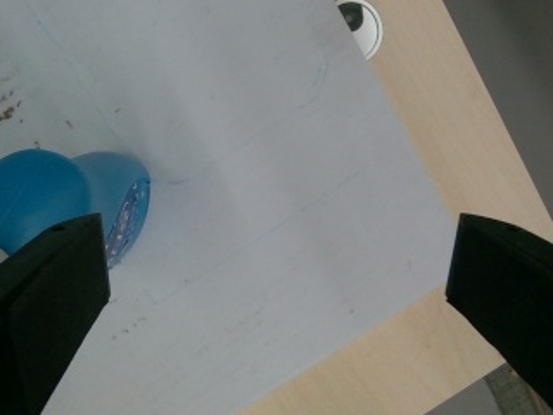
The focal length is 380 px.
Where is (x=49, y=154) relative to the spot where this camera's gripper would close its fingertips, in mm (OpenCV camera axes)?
(-91, -30, 32)

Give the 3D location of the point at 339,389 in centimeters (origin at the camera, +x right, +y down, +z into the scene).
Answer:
(5.8, 17.0, 35.5)

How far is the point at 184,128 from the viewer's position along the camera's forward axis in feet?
0.960

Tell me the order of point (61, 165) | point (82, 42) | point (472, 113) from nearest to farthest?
point (61, 165), point (82, 42), point (472, 113)

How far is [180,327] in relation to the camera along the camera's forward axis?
310 millimetres

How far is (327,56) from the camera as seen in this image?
30.5 centimetres

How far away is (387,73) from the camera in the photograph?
329 millimetres

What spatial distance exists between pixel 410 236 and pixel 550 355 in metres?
0.269

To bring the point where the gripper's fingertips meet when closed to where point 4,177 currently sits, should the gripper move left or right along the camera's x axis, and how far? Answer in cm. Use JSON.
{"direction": "left", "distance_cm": 10.0}

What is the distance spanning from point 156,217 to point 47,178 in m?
0.162

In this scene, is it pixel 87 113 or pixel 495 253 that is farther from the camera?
pixel 87 113

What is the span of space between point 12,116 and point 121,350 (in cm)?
20.7

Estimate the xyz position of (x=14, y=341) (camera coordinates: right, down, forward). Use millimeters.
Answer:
(-42, 22, 57)

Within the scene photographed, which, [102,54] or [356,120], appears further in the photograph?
[356,120]

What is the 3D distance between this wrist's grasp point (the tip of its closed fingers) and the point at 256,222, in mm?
199

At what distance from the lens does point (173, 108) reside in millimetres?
289

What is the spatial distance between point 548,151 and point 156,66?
4.507 feet

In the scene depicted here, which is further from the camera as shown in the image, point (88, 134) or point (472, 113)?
point (472, 113)

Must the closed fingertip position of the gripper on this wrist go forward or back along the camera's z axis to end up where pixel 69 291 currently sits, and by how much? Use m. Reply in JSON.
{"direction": "back", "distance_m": 0.039}

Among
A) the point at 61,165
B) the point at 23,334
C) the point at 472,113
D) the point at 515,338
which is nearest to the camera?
the point at 23,334

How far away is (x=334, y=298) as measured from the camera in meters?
0.329

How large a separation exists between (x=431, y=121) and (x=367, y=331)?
0.192m

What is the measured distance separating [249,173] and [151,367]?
0.605ft

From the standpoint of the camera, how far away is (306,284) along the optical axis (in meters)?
0.324

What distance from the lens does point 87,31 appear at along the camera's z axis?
0.272 metres

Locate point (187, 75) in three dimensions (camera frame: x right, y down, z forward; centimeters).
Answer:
(-7.0, -10.4, 28.8)

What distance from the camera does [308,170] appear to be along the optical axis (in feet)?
1.027
